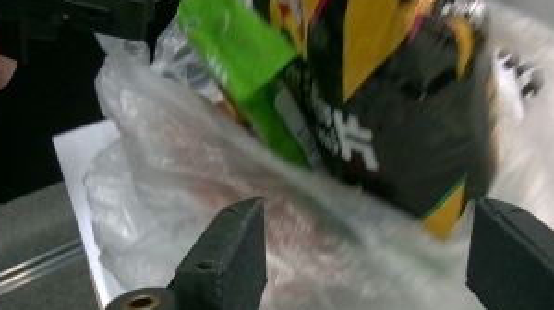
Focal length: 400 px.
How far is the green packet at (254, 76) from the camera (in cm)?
15.1
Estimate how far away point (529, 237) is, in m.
0.081
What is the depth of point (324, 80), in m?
0.139
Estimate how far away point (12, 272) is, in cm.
115.2
